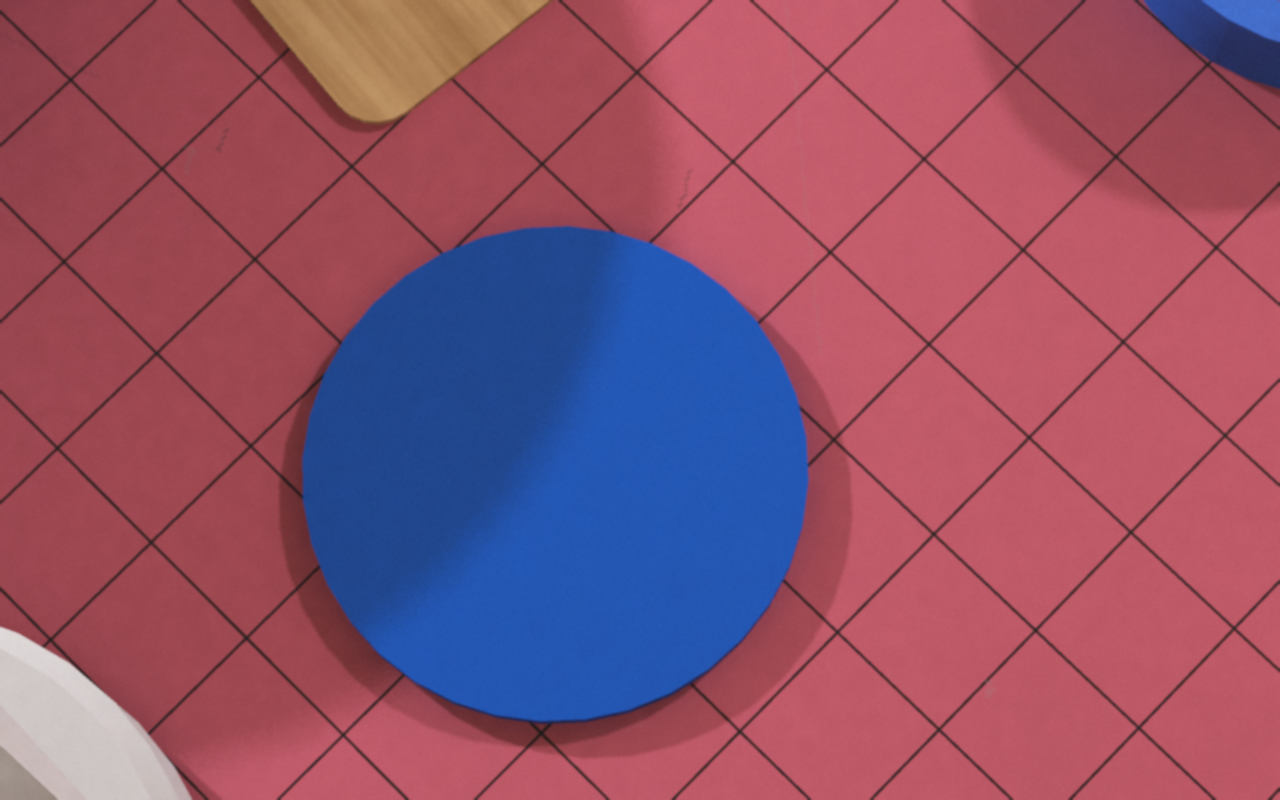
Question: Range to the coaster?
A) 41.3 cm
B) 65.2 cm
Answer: B) 65.2 cm

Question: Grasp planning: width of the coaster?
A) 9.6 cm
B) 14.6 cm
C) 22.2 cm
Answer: A) 9.6 cm

